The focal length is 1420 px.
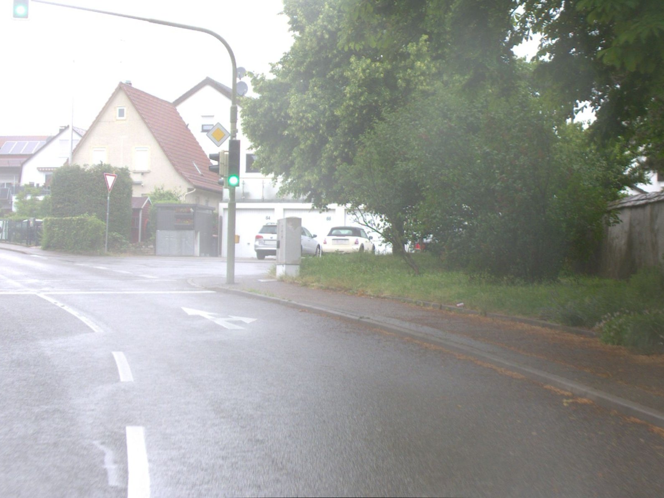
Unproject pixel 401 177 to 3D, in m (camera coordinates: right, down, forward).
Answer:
(1.52, -1.53, 30.89)

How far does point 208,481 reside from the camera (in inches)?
325

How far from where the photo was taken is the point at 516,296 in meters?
22.3

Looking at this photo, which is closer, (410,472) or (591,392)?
(410,472)

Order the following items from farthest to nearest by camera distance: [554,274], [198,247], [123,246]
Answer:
[198,247], [123,246], [554,274]

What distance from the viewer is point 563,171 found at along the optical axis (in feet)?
88.7

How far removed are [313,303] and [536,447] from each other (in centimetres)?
1479

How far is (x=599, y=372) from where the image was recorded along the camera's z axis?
43.5ft

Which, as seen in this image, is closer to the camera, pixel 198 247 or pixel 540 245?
pixel 540 245

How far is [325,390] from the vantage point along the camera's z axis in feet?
41.1

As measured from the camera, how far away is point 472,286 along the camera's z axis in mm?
24406

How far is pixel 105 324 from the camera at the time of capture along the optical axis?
19.4 metres

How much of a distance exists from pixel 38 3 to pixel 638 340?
19259 millimetres

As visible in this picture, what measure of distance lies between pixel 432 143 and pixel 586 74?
3974mm

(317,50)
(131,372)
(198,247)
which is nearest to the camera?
(131,372)

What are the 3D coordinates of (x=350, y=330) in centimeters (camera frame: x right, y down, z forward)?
(25, 108, 1894)

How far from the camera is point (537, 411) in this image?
1134 cm

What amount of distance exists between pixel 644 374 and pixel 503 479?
5246mm

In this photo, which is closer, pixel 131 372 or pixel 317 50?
pixel 131 372

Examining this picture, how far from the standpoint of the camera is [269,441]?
32.1 ft

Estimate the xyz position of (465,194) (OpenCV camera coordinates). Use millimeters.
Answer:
(2472, -1008, 26258)

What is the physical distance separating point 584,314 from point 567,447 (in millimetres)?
9198

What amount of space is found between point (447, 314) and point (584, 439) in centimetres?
1109
